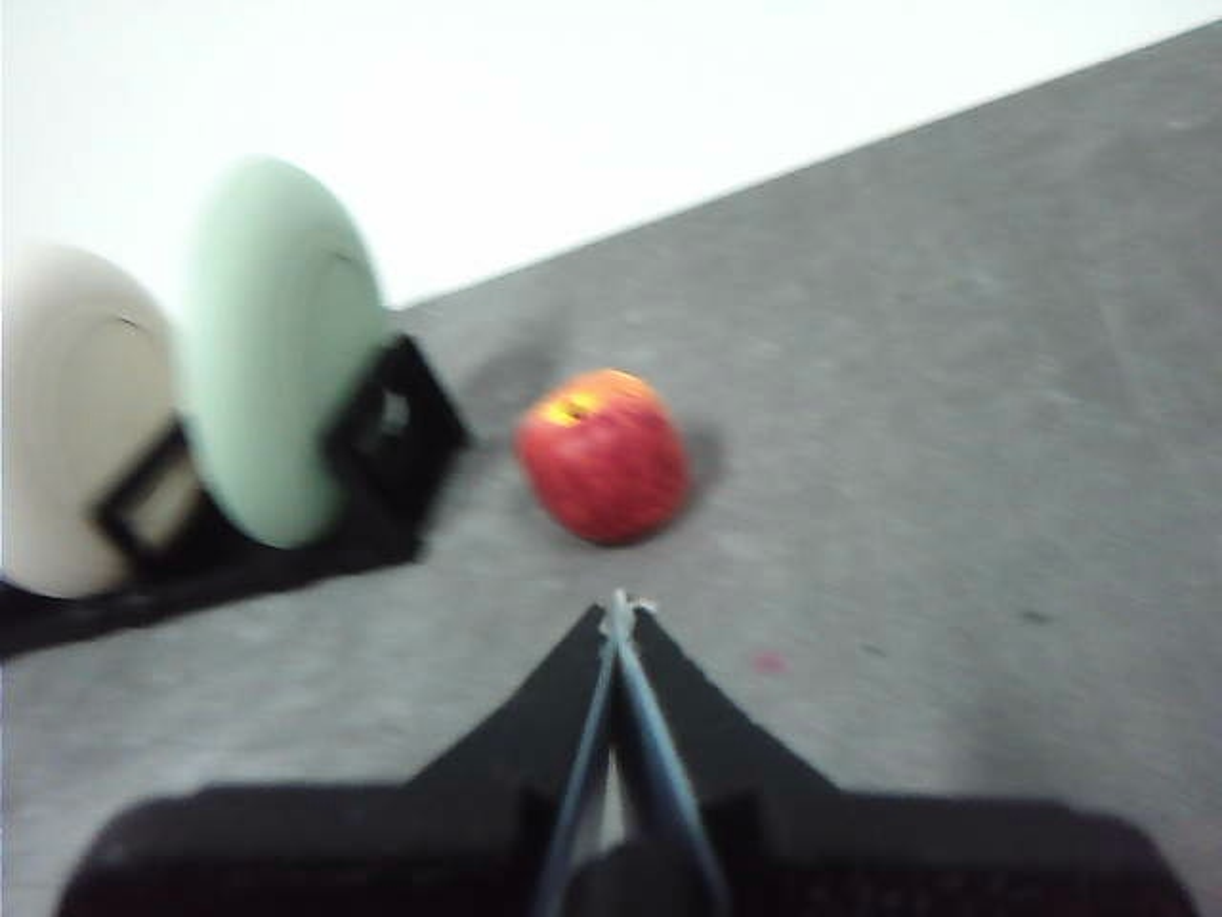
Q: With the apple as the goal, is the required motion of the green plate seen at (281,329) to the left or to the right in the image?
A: right
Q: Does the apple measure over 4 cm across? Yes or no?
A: yes
